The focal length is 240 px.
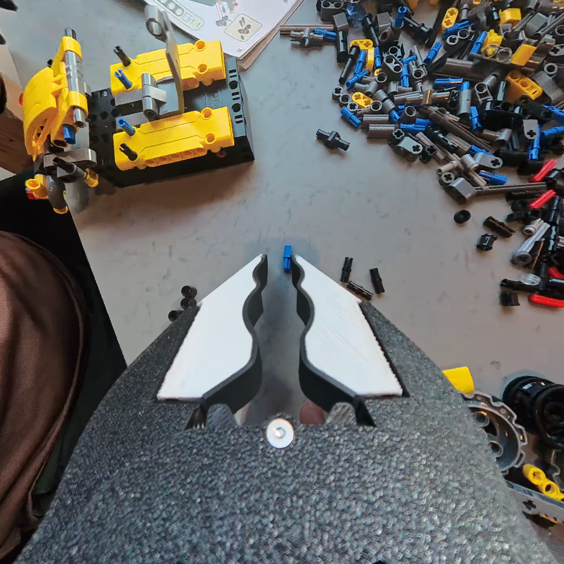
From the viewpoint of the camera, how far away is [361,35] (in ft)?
0.559

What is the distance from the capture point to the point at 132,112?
0.503ft

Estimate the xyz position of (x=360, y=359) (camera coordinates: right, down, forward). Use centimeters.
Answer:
(2.4, 2.4, 7.3)

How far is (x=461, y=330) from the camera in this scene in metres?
0.141

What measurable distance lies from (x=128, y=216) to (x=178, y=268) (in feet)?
0.186

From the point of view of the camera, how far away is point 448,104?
15.0cm

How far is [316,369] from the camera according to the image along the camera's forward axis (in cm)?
7.0

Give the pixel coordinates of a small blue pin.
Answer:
(286, 258)

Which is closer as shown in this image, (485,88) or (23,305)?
(485,88)

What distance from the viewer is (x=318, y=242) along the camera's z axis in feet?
0.516

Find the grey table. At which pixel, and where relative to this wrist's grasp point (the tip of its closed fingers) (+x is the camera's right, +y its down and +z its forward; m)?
(274, 195), offset (-0.005, -0.046, 0.012)

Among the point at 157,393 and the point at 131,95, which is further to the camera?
the point at 131,95

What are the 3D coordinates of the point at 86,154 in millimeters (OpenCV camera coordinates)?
(-121, -79, 146)

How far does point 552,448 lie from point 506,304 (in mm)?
74

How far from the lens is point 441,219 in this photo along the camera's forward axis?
150 mm

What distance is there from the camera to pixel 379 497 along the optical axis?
4.3 centimetres

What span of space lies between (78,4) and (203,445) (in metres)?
0.348

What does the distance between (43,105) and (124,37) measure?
12.2 centimetres

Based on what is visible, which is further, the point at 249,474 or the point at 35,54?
the point at 35,54
